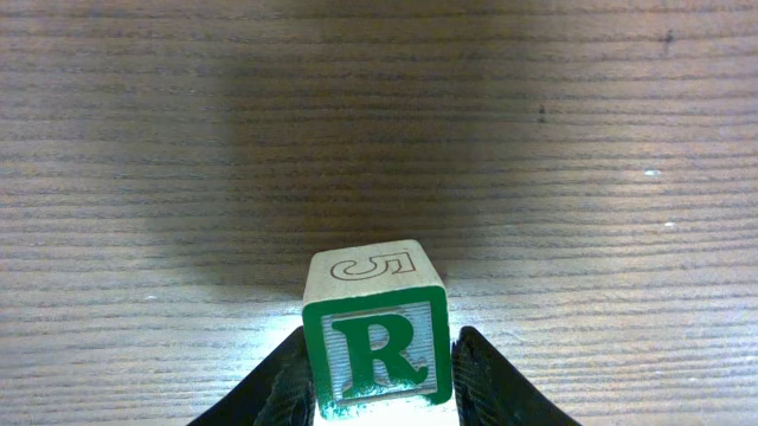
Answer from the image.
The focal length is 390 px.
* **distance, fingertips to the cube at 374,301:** 2.2 centimetres
